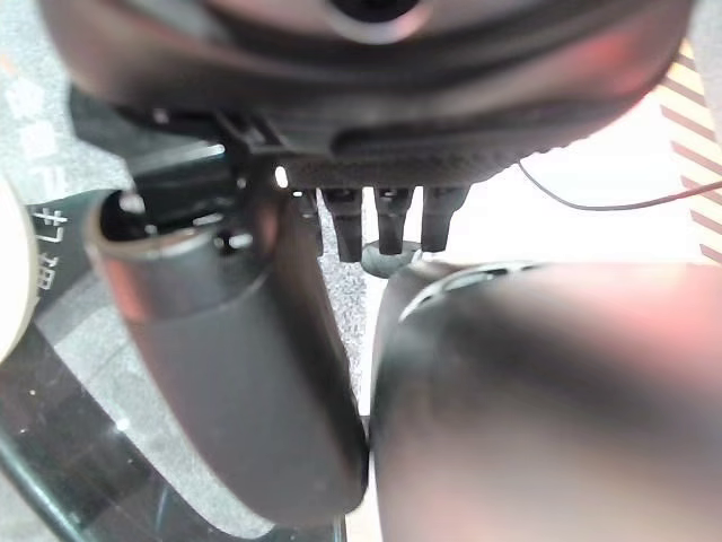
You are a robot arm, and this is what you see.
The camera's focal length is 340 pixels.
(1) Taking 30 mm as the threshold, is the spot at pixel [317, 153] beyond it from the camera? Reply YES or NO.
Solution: YES
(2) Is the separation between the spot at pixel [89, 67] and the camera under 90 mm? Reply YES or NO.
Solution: YES
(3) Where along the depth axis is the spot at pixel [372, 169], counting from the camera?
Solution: Approx. 71 mm
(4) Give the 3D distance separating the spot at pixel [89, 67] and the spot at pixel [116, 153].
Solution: Approx. 12 mm
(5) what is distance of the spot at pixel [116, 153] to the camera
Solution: Approx. 52 mm
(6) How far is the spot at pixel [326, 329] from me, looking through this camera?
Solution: Approx. 77 mm
